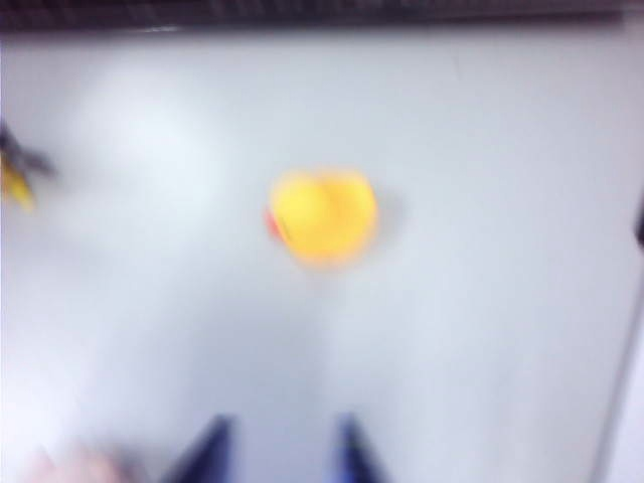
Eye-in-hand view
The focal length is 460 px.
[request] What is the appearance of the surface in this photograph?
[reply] The surface is plain, smooth-looking and pale grey or white.
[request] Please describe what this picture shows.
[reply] The picture is a blurry view of a pale surface with a rounded yellow object bearing a small red part near the centre, a dark and yellow item at the left edge, and dark blue shapes at the bottom that are probably the gripper's fingers.
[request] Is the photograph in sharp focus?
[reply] No, the photograph is noticeably blurred.
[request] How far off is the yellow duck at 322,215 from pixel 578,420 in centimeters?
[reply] 13.6
